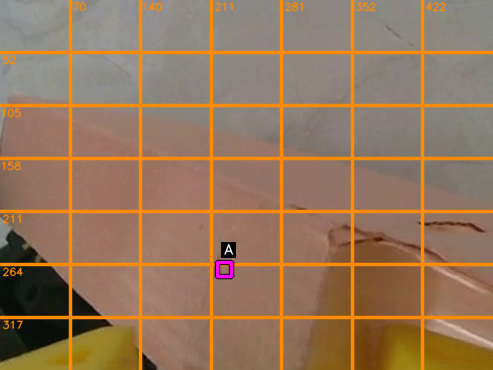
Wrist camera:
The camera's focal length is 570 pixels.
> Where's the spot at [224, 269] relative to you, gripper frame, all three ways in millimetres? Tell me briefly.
About 5 mm left, 11 mm up and 8 mm forward.
